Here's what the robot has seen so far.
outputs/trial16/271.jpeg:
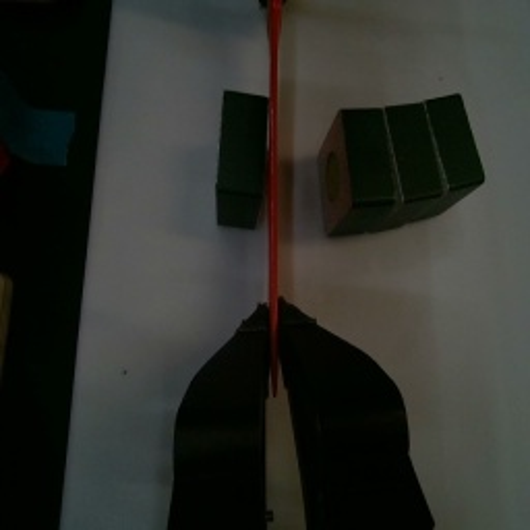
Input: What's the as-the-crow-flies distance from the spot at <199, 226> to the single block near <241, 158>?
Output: It's about 42 millimeters.
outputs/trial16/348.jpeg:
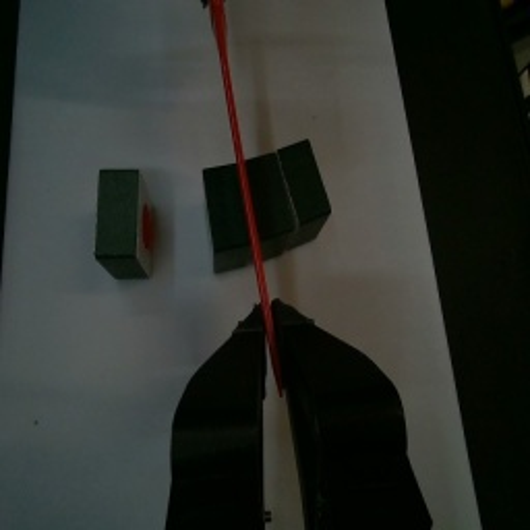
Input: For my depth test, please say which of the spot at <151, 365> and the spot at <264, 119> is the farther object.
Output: The spot at <264, 119> is further.
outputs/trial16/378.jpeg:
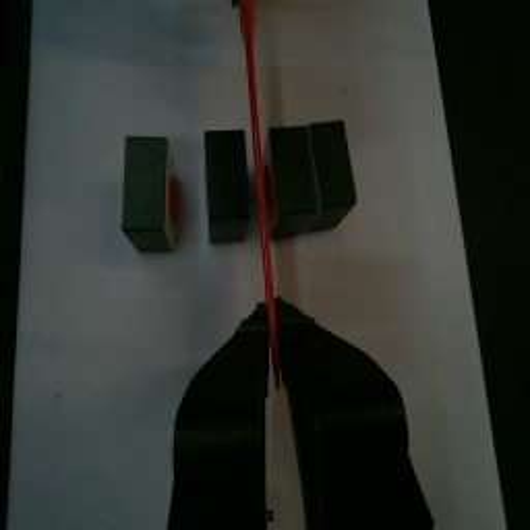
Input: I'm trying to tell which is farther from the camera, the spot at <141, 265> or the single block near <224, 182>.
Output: It's the spot at <141, 265>.
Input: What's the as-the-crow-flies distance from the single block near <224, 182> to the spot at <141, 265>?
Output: Close to 57 millimeters.
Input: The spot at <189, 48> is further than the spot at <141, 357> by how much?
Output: About 26 millimeters.
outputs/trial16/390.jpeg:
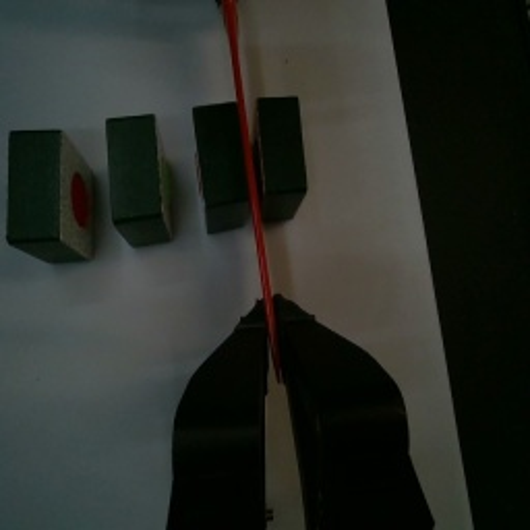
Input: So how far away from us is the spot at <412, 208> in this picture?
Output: It's 173 millimeters away.
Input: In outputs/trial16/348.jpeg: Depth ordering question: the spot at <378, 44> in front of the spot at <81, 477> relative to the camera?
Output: nope
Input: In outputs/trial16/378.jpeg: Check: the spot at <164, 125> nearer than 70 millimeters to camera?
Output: nope
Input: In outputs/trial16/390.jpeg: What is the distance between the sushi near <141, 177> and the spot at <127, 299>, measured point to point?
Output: I'd say 50 millimeters.
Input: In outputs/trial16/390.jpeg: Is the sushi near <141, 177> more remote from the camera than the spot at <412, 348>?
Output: nope
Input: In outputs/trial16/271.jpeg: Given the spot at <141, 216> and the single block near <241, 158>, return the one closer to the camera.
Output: Should be the single block near <241, 158>.
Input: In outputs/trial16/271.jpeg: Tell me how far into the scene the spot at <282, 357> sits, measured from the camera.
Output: Depth: 123 millimeters.
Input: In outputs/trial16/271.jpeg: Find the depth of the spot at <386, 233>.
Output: Somewhere near 160 millimeters.
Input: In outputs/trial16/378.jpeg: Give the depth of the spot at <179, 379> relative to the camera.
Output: Estimated at 155 millimeters.
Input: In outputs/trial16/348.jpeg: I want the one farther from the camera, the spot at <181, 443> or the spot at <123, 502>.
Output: Farther: the spot at <123, 502>
